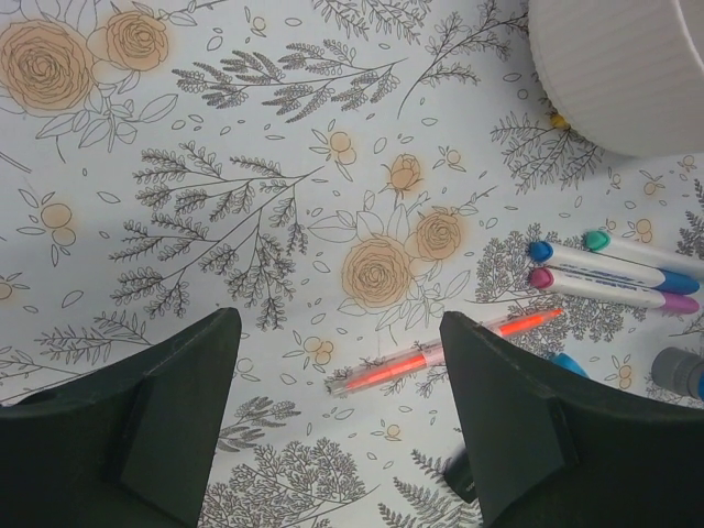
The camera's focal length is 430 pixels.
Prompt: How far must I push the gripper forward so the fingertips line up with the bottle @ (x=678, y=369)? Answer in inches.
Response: Approx. 1.8 in.

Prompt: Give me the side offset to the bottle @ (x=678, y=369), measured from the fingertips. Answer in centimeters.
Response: For the bottle @ (x=678, y=369): 21.6 cm to the right.

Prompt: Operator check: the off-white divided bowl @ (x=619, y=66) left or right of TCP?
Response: Right, no doubt.

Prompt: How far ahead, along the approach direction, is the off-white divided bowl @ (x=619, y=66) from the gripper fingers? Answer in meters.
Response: Around 0.099 m to go.

